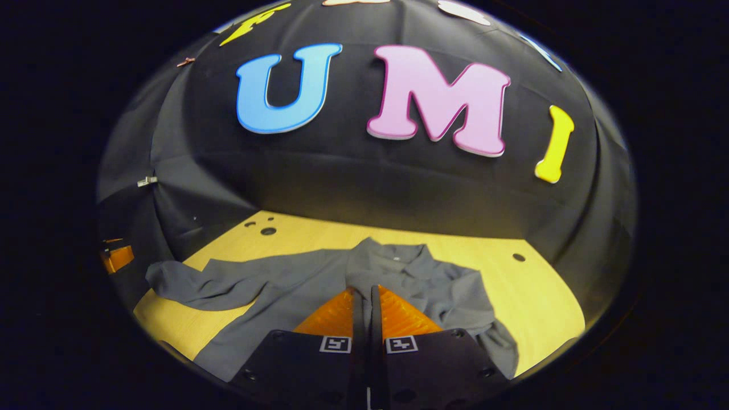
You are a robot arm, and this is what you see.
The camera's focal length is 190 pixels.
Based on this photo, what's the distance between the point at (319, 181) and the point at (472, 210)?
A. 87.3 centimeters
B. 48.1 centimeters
B. 48.1 centimeters
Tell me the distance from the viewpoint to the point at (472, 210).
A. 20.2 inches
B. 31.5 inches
A. 20.2 inches
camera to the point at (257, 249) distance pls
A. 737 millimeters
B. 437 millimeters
B. 437 millimeters
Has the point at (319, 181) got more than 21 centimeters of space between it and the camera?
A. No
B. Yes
B. Yes
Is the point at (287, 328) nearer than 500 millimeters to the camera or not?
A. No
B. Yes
B. Yes
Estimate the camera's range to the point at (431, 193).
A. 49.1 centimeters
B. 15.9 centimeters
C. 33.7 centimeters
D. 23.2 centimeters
A. 49.1 centimeters
